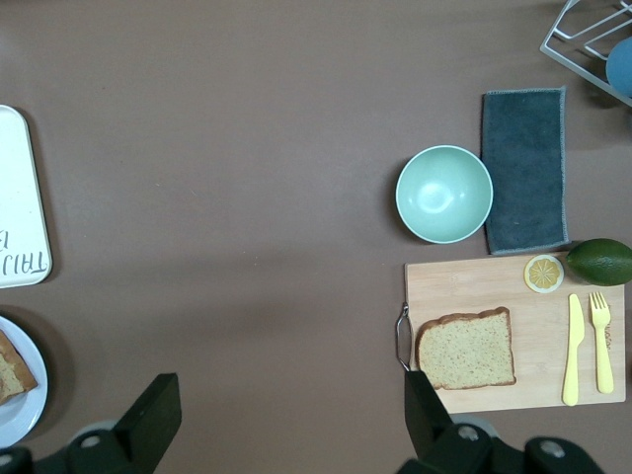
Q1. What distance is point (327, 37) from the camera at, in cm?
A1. It's roughly 55.3 cm from the lens.

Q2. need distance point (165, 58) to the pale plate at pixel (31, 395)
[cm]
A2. Around 53.0 cm, point to point.

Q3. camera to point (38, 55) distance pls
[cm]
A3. 55.2 cm from the camera.

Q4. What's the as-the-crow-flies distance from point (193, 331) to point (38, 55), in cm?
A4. The distance is about 46.3 cm.

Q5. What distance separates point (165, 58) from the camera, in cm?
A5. Around 55.3 cm.

